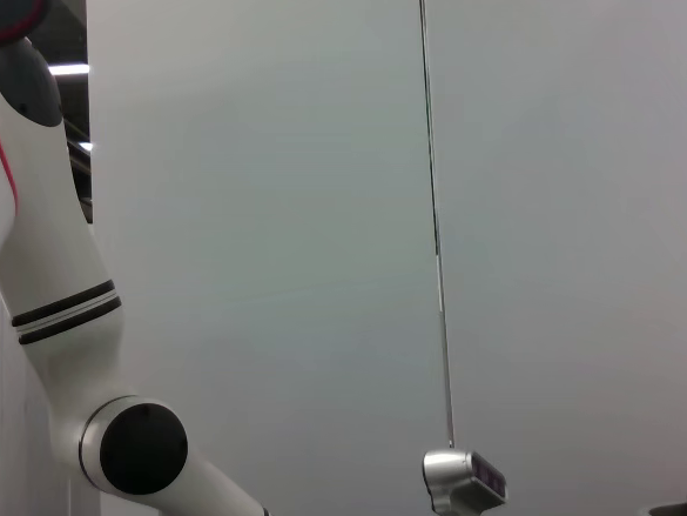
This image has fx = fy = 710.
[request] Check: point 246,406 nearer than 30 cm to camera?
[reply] No
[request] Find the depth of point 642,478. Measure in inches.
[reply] Close to 28.8 in.
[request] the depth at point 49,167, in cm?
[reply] Close to 43.5 cm.
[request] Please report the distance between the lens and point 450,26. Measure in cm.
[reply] Somewhere near 78.5 cm.
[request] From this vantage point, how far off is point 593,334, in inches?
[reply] The depth is 29.5 in.
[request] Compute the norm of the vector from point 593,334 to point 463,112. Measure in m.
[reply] It's about 0.276 m.
